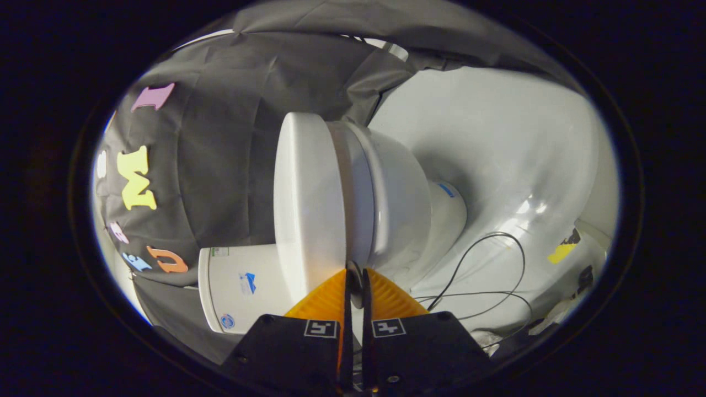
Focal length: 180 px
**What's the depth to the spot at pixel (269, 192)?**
Around 37.9 inches

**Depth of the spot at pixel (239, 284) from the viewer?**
Around 14.6 inches

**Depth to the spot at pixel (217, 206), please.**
Around 30.9 inches

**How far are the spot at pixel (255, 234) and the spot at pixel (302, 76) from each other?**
Around 44.4 inches

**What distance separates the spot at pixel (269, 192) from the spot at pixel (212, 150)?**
Around 18.2 inches

